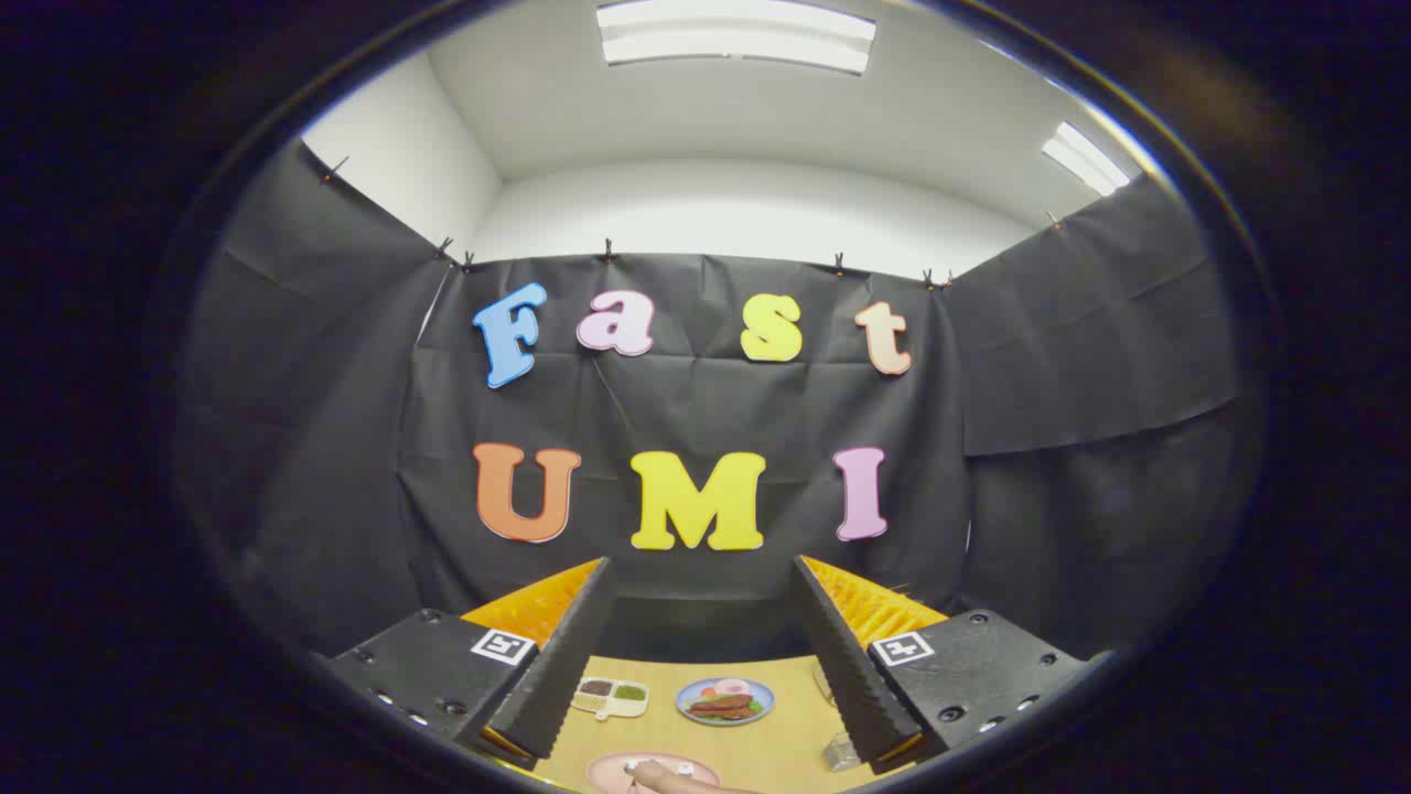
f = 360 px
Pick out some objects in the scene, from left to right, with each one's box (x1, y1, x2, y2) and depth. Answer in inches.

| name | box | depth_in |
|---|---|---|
| blue foam letter | [472, 282, 547, 389] | 39.2 |
| orange foam letter | [473, 442, 582, 544] | 33.5 |
| pink foam letter | [577, 290, 654, 356] | 41.1 |
| yellow foam letter | [631, 451, 766, 550] | 35.6 |
| yellow foam letter | [741, 293, 803, 362] | 42.5 |
| pink foam letter | [832, 448, 886, 541] | 37.1 |

